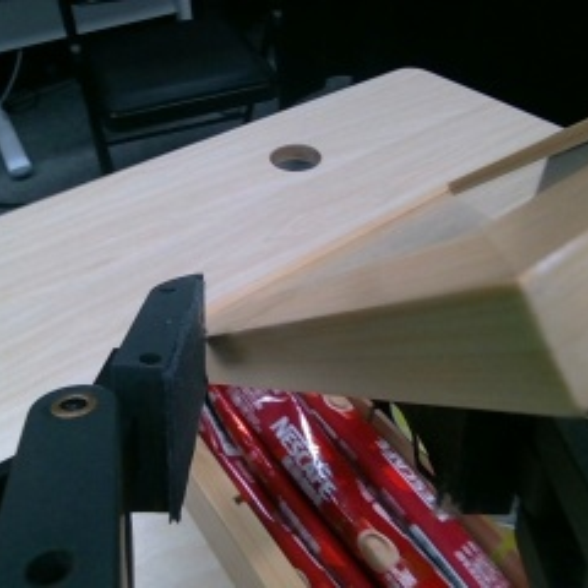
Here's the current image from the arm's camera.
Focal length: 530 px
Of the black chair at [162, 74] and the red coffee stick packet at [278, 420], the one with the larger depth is the black chair.
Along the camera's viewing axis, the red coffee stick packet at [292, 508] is 207 mm out.
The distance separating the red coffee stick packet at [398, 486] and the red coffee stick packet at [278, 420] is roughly 54 mm.
